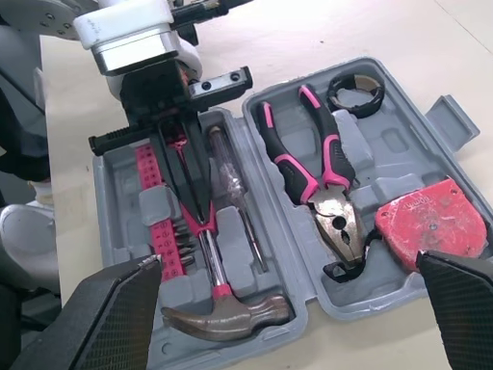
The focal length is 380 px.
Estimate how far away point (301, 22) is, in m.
0.376
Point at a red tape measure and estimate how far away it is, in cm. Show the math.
Location: (425, 226)
Opposite edges: (388, 246), (478, 211)
Apparent size = sqrt((478 - 388)**2 + (246 - 211)**2) = 97 px
Physical size ~ 5.8 cm
Depth = focal length * physical size / apparent size = 380 * 5.8 / 97 = 22.7 cm
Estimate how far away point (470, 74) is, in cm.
31.0
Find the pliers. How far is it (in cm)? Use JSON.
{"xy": [337, 217], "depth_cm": 24.5}
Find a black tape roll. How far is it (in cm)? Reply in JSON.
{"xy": [356, 93], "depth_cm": 30.3}
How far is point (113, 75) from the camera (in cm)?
18.7
